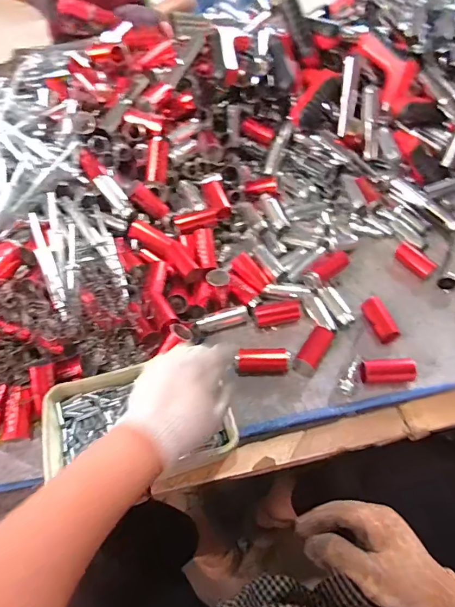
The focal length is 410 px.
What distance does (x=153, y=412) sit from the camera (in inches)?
13.82

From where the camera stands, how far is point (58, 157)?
61.4 centimetres

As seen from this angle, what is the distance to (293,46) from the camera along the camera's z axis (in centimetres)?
73.5

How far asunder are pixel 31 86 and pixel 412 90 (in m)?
0.645

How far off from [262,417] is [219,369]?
4.93 inches

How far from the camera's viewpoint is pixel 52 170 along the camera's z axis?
1.964 ft

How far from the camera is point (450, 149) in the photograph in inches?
26.79

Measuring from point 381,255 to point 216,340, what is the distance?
29.7 cm

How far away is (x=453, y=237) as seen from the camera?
647mm

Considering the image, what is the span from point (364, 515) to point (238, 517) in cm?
59.1

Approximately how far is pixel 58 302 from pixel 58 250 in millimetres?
81

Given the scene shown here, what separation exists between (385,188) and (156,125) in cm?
38.6

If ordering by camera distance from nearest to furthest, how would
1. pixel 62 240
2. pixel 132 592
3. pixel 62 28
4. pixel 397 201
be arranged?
pixel 132 592, pixel 62 240, pixel 397 201, pixel 62 28

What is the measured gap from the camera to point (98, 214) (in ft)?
2.036

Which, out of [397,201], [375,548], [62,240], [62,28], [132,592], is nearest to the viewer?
[375,548]

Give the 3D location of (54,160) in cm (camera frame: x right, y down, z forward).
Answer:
(-25.1, -20.6, 60.9)

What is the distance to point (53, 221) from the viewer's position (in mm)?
579

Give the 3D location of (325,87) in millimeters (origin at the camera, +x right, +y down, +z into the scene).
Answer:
(170, -372, 716)

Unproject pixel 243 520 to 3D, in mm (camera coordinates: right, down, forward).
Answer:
(36, 473, 885)

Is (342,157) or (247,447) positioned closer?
(247,447)

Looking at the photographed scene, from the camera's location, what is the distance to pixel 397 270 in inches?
24.53

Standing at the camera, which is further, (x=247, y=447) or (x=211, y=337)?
(x=211, y=337)

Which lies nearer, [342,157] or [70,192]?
[70,192]
